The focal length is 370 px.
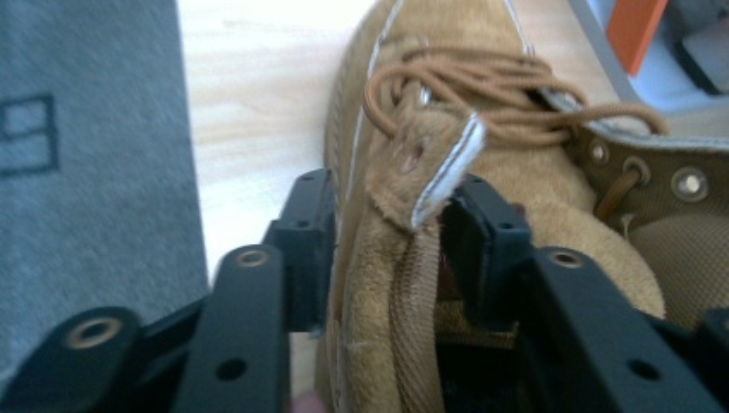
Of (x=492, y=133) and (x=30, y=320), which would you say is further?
(x=30, y=320)

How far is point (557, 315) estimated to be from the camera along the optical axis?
6.1cm

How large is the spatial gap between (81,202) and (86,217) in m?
0.038

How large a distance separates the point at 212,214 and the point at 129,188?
0.751 m

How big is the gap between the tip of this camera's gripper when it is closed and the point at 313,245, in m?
0.038

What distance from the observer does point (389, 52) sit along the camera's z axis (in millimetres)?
168

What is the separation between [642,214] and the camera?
114 millimetres

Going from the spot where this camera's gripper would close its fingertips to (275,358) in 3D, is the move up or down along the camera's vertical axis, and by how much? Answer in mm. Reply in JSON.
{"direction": "down", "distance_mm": 19}

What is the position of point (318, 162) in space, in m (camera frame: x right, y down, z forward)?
(-0.027, -0.026, 0.223)

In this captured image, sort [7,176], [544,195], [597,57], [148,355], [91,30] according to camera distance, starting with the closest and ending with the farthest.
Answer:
[148,355] < [544,195] < [597,57] < [7,176] < [91,30]

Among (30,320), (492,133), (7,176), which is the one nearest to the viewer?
(492,133)

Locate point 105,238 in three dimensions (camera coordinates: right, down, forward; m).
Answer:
(-0.547, 0.067, 0.783)

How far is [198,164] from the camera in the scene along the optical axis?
214 millimetres

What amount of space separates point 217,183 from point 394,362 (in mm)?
163

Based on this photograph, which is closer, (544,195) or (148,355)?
(148,355)

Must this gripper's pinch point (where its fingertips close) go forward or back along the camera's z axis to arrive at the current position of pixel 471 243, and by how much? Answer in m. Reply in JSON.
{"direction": "back", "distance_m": 0.028}

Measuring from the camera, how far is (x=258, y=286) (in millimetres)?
67

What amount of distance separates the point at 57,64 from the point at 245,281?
1.123 m

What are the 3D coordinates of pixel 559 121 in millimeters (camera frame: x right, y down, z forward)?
(70, -31, 133)

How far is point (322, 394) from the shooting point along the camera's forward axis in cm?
18.6

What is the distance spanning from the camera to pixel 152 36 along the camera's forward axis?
92.5 centimetres

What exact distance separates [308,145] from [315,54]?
0.066 m

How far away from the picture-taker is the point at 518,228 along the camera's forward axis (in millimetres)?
76

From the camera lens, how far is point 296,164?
22.1 centimetres

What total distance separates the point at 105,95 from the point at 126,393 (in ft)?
3.395

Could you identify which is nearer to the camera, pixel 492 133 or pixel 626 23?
pixel 492 133

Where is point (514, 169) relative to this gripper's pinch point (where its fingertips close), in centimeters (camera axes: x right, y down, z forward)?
(4.2, -1.5, 1.6)
